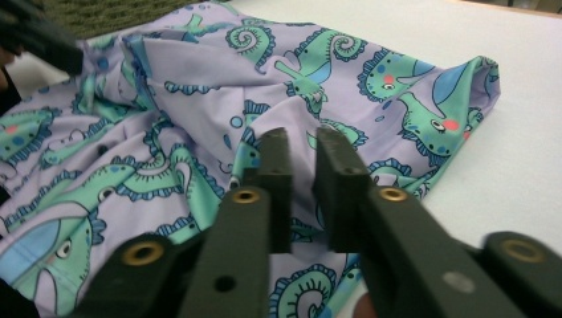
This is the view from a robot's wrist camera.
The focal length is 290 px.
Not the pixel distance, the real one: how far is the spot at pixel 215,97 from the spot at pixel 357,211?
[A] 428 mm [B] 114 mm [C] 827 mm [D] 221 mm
[B]
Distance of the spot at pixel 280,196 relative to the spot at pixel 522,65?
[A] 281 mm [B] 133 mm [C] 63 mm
[A]
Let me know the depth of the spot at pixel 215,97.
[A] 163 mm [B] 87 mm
[A]
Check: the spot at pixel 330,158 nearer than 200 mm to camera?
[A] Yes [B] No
[A]
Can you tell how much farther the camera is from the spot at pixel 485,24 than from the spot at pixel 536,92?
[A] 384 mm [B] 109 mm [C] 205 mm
[B]
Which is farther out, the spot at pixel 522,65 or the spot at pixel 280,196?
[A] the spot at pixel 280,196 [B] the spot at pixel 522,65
[B]
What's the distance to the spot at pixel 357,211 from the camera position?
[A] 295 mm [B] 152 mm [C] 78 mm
[C]
